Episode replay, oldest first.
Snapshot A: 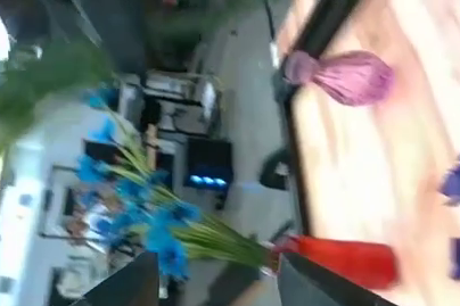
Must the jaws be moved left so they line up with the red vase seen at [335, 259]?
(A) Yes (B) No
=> B
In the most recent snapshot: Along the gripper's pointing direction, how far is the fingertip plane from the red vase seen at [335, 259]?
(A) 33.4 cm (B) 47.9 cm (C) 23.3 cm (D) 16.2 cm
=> C
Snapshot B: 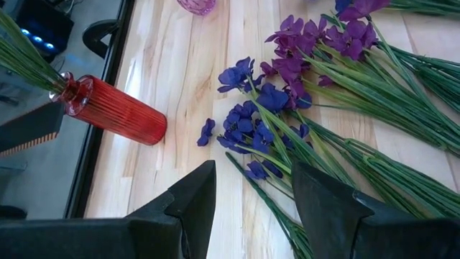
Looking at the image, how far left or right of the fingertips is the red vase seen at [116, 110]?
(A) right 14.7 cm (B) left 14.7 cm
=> B
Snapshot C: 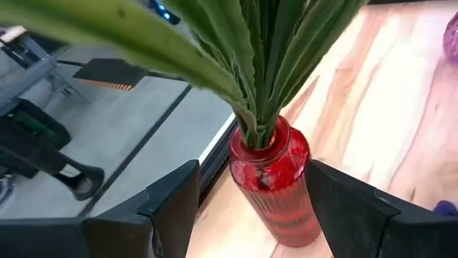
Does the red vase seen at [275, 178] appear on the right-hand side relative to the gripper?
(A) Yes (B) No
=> A
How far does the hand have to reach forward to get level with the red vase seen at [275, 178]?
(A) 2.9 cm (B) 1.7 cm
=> B
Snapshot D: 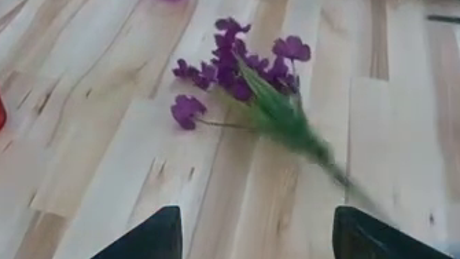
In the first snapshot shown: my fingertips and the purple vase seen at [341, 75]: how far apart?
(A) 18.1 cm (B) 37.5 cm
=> B
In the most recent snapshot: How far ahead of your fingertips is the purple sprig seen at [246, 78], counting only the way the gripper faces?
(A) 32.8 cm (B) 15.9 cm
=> A
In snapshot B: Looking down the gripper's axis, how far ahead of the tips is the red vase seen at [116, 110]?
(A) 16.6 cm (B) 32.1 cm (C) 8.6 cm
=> A
